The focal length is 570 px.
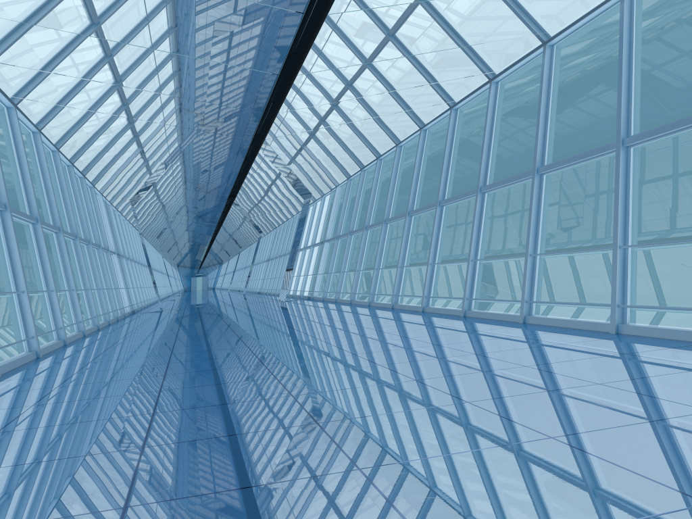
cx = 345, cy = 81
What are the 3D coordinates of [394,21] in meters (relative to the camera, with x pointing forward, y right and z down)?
(7.02, 0.60, -0.73)

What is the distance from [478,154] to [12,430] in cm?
3618

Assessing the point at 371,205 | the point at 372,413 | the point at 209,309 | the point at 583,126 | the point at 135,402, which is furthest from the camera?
the point at 583,126

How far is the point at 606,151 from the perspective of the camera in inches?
303

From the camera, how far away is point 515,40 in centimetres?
936

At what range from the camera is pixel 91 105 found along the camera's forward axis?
10.6 m

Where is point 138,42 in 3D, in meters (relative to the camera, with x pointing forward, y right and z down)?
(7.54, -2.74, -0.50)

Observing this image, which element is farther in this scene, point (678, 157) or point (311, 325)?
point (678, 157)

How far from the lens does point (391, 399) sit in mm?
4023

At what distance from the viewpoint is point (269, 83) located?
27.5 ft

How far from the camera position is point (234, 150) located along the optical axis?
41.5ft

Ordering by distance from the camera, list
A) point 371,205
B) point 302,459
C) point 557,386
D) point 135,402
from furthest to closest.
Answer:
point 371,205
point 135,402
point 557,386
point 302,459

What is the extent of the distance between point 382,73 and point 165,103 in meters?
3.84

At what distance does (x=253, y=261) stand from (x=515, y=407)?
4081 cm

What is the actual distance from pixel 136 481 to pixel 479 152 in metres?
37.2

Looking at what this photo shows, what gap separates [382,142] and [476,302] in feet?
66.8

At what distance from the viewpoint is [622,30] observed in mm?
8037

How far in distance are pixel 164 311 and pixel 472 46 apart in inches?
695

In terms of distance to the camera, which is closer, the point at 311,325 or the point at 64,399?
the point at 64,399

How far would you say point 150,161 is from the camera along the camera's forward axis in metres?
15.0

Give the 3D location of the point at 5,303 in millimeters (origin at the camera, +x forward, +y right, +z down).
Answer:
(19255, -11473, 7467)

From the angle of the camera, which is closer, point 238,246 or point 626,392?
point 626,392

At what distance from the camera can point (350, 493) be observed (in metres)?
2.34
